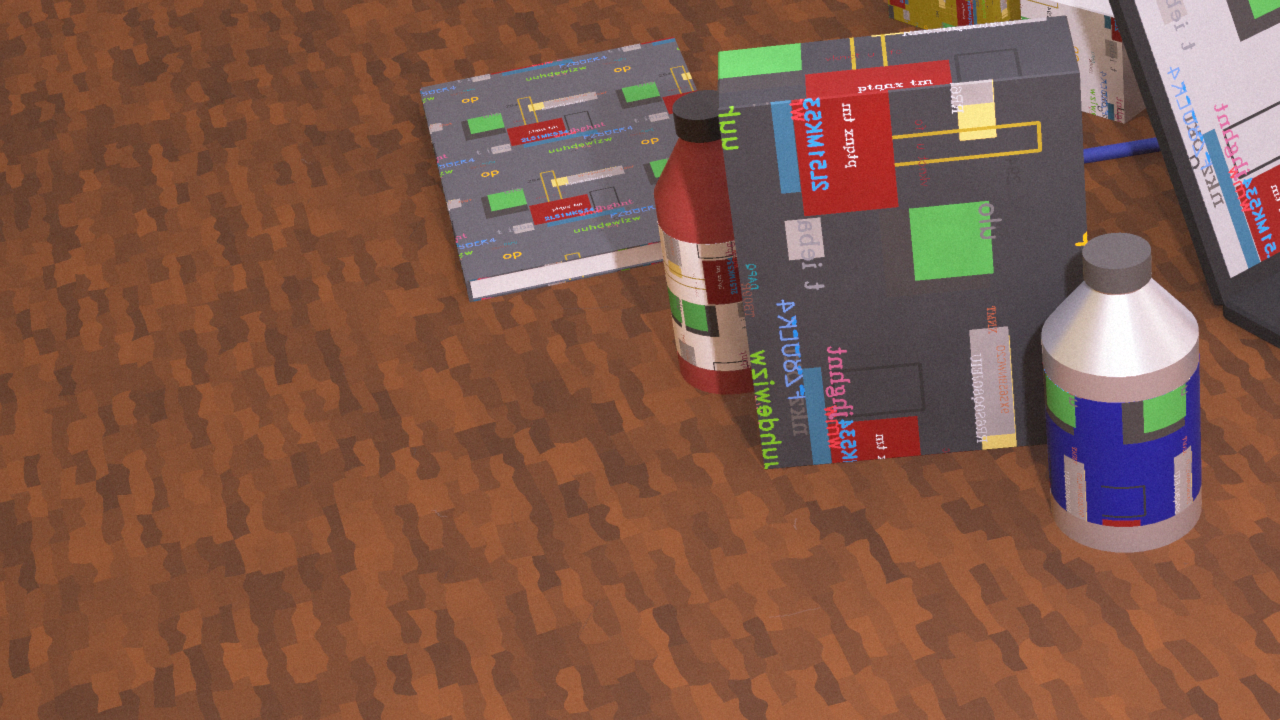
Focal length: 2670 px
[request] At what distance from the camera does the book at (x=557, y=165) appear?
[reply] Approximately 1.57 m.
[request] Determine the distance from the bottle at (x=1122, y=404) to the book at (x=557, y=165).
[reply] That's roughly 0.49 m.
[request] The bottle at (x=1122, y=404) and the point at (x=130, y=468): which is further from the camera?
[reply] It would be the point at (x=130, y=468).
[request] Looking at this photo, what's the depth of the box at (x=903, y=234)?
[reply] Estimated at 1.24 m.
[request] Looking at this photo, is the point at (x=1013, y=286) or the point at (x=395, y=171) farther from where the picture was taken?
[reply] The point at (x=395, y=171) is more distant.
